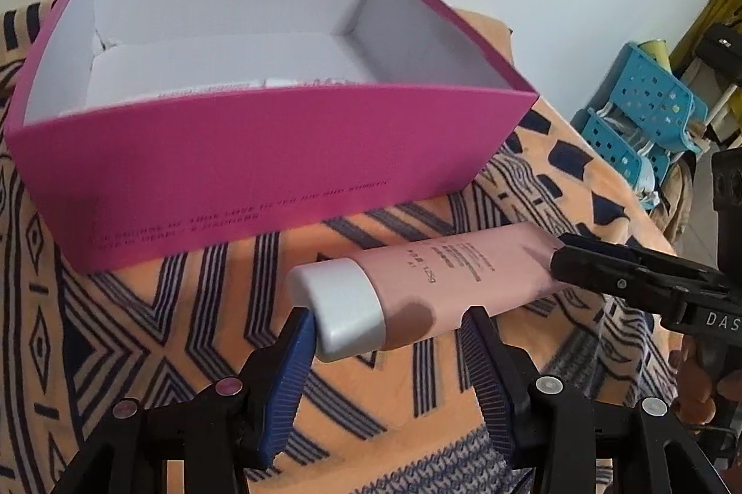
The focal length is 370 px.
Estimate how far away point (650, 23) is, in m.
0.62
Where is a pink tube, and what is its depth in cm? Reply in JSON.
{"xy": [449, 285], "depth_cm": 14.5}
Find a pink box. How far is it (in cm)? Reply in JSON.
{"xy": [245, 183], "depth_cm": 15.8}
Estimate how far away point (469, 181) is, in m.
0.28
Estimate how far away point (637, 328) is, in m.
0.24
